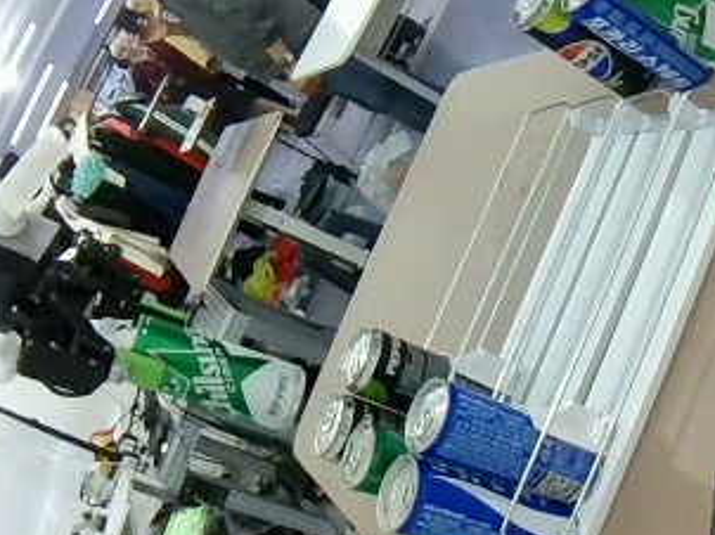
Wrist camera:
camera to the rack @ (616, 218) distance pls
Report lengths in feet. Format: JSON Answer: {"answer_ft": 2.2}
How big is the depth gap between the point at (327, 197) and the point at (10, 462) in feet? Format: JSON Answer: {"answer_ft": 3.0}
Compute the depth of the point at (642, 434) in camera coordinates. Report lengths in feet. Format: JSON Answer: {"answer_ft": 1.8}
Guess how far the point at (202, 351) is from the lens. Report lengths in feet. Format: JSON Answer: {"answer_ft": 2.0}
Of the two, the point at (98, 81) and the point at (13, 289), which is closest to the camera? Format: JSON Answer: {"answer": "point at (13, 289)"}
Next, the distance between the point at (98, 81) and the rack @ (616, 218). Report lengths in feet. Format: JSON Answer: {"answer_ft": 14.5}
